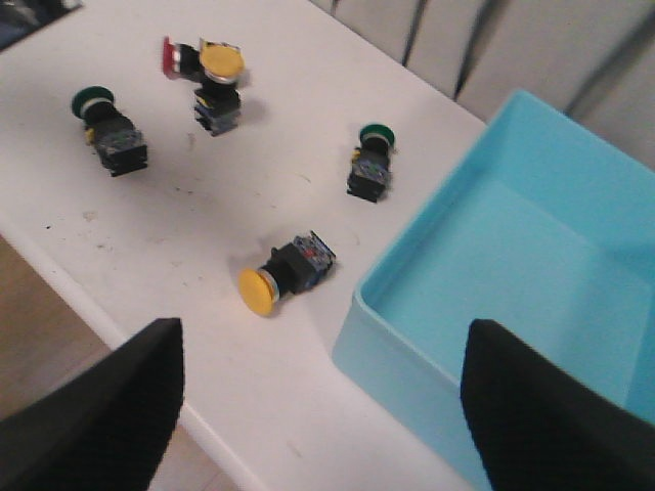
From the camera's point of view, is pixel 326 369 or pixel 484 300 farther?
pixel 484 300

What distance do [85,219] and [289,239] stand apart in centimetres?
16.9

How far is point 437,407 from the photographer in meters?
0.336

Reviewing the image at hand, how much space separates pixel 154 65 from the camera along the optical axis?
534 millimetres

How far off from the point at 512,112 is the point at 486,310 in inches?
7.74

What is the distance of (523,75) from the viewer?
1.762 ft

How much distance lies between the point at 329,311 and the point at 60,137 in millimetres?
281

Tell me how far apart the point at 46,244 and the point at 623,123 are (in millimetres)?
536

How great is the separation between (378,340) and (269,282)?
102 millimetres

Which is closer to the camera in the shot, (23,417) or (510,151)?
(23,417)

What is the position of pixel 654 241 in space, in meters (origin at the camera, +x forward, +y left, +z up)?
(0.500, -0.325, -0.008)

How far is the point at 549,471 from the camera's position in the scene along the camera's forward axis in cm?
7.9

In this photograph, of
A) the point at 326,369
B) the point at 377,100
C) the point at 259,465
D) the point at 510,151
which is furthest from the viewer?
the point at 377,100

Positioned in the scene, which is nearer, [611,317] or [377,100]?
[611,317]

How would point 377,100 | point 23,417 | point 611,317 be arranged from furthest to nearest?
point 377,100, point 611,317, point 23,417

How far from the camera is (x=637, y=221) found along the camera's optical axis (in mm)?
498

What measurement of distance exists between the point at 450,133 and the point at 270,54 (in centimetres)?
23.4

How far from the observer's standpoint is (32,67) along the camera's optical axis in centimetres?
48.7

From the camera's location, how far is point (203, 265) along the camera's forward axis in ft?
1.372

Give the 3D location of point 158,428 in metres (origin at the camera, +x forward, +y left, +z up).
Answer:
(0.099, 0.032, -0.038)

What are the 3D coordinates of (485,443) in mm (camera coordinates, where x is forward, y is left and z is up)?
(105, -33, -43)

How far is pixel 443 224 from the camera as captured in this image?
0.508m

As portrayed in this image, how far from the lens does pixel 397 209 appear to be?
51.5 centimetres
